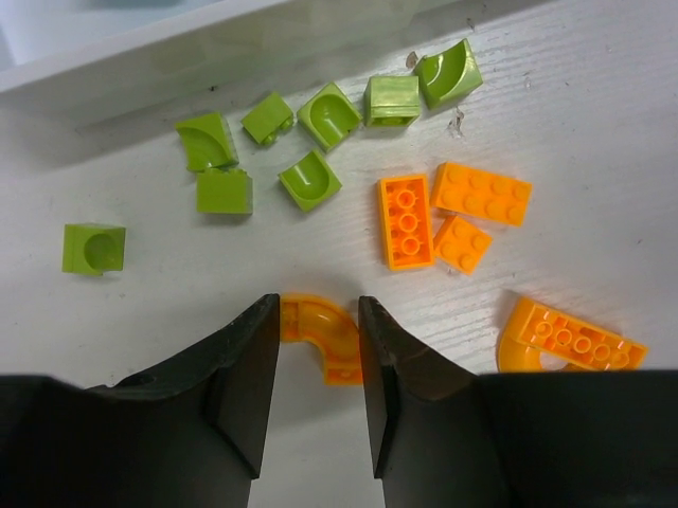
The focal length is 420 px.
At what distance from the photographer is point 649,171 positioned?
0.507 feet

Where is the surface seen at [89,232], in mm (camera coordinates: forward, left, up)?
(133, 82, 9)

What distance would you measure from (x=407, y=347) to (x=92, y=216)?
0.400 ft

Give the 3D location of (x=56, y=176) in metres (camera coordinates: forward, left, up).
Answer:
(0.145, 0.101, 0.030)

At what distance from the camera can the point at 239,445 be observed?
88 mm

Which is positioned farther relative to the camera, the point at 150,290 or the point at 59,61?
the point at 150,290

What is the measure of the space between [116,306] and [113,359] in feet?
0.07

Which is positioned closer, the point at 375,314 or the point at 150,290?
the point at 375,314

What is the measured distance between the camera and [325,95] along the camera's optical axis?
13.5 cm

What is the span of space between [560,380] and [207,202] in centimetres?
12.1

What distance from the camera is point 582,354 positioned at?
0.501ft

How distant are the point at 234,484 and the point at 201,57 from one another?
0.364 ft

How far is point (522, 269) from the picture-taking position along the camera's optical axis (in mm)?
157

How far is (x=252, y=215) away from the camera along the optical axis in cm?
15.0

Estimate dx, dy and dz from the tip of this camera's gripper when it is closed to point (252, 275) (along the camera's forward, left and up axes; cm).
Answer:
(0.3, 2.7, 1.0)

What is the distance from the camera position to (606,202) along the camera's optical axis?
155mm

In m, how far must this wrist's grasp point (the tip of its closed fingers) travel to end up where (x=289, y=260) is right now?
0.02

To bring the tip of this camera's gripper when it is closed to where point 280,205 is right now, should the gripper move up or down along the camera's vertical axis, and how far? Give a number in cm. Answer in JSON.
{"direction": "up", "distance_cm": 3.6}

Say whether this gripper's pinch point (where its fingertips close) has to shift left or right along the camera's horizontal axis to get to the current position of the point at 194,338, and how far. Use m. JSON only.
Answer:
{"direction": "left", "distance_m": 0.049}

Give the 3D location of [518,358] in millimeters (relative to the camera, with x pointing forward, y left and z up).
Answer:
(155, -67, -37)

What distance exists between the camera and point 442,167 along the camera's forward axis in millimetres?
145

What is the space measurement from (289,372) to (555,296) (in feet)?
0.35

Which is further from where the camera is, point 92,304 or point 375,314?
point 92,304

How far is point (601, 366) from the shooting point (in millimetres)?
152

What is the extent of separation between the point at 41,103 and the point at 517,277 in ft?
0.54
